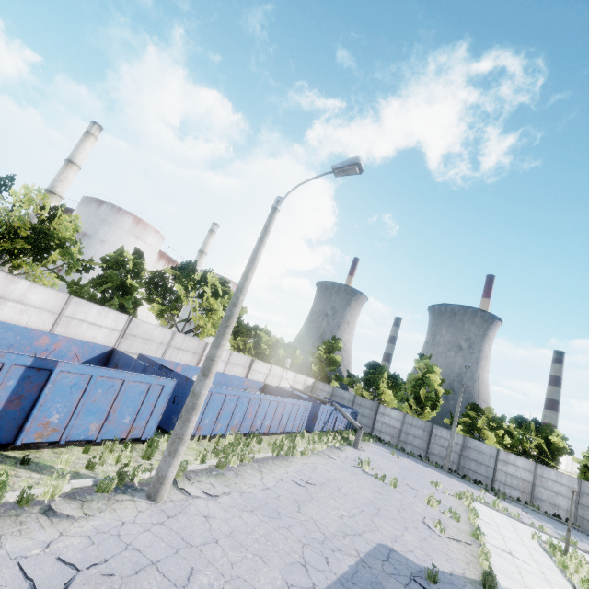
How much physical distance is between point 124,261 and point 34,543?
61.6ft

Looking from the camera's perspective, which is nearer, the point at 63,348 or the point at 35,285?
the point at 63,348

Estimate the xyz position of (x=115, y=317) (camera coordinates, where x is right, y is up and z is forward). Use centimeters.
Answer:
(-939, -123, 1545)

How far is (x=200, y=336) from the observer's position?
24.8 meters

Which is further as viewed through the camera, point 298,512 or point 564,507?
point 564,507

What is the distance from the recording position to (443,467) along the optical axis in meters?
28.5

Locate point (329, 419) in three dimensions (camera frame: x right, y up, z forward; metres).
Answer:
(2.91, -10.50, 24.80)

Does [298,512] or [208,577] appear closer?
[208,577]

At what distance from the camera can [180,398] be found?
39.3 ft

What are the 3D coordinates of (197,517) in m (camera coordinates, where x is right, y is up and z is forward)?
(-2.39, -5.49, 7.24)

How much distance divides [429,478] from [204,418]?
1933cm

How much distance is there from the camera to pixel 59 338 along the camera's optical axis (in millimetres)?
11117

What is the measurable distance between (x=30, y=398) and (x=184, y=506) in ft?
15.2

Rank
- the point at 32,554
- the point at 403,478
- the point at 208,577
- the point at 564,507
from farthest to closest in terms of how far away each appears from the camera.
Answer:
1. the point at 564,507
2. the point at 403,478
3. the point at 208,577
4. the point at 32,554

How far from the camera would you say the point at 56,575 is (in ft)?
14.8

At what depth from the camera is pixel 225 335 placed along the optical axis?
27.1 ft

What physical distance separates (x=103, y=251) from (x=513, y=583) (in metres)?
50.4

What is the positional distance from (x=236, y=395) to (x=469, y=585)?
33.5 ft

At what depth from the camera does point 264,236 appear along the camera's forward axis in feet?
29.6

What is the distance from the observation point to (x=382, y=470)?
63.0 feet

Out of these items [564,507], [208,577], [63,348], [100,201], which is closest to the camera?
[208,577]

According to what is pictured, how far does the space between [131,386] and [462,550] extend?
531 inches

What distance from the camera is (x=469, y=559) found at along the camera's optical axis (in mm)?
10648
